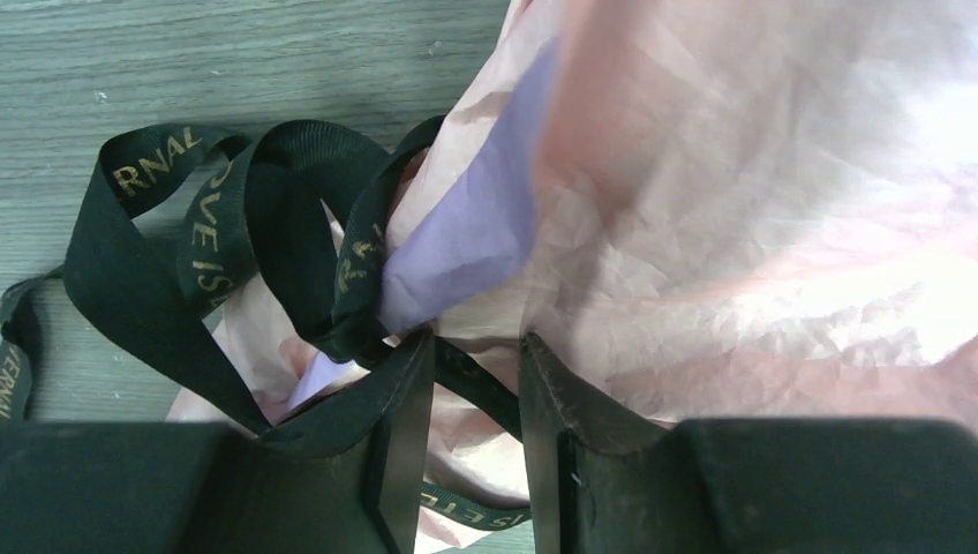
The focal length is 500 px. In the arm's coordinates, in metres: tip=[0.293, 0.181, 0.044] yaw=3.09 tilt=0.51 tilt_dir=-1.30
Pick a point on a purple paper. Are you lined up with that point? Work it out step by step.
Purple paper: at (466, 248)
Where the gripper would land: (472, 343)
Gap right in the picture ≈ 0.001 m
Gap up in the picture ≈ 0.034 m
Picture right, in the arm's axes = (cos(yaw), sin(yaw)) = (cos(3.09), sin(3.09)) = (-0.999, 0.052)
Picture up, in the arm's axes = (-sin(yaw), cos(yaw)) = (-0.052, -0.999)
Move = gap right × picture right + gap up × picture up = 0.001 × (-0.999, 0.052) + 0.034 × (-0.052, -0.999) = (-0.003, -0.034) m
Goal = tip + move = (0.293, 0.181) + (-0.003, -0.034) = (0.290, 0.147) m
Length of the move = √((-0.003)² + (-0.034)²) = 0.034 m
Lined up (within 0.02 m)? 0.034 ≥ 0.02, so no
